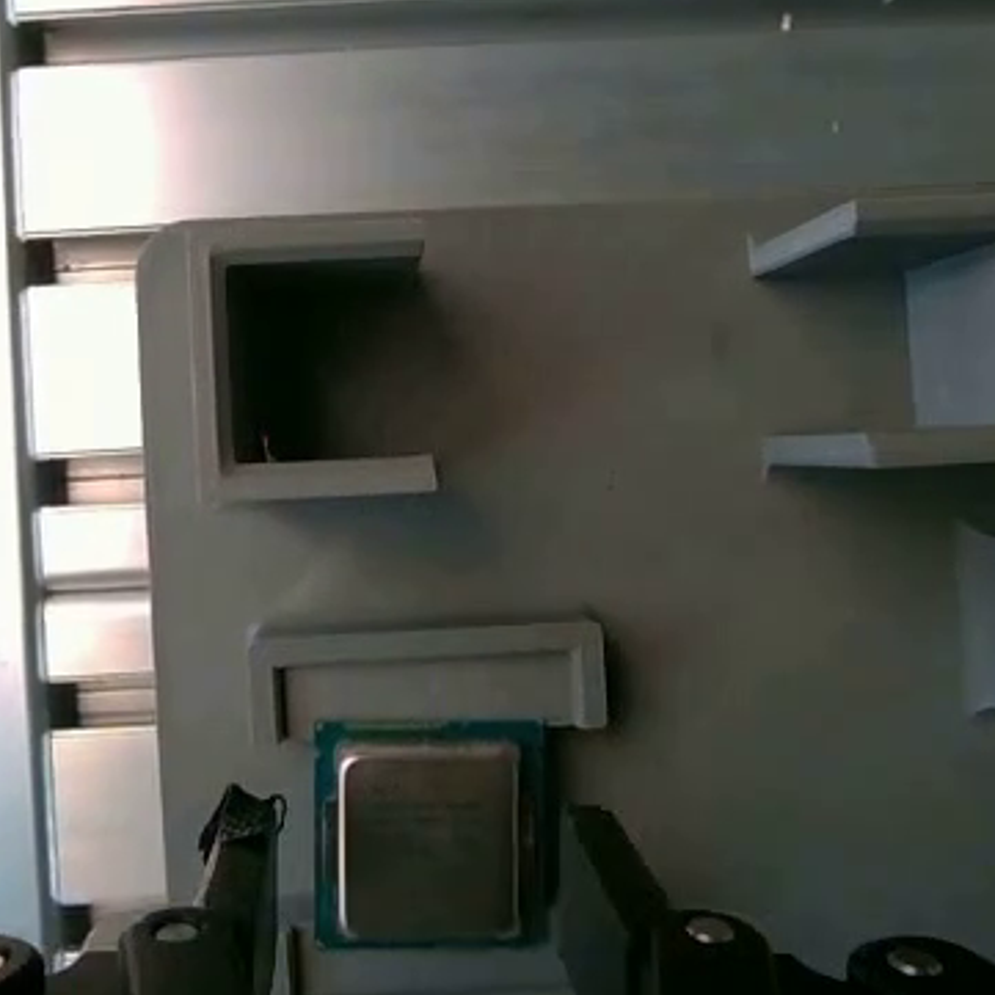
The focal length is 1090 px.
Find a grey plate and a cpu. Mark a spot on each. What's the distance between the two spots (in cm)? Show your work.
Grey plate: pixel (717, 654), depth: about 19.0 cm
Cpu: pixel (428, 836), depth: about 17.4 cm
Offset in the image plane: about 5.8 cm
Depth offset = 19.0 - 17.4 = 1.6 cm
Distance = sqrt(offset in the image plane^2 + depth offset^2) = sqrt(5.8^2 + 1.6^2) = 6.0 cm
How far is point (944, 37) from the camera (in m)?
0.199
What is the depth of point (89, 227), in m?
0.197
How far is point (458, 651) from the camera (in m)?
0.178
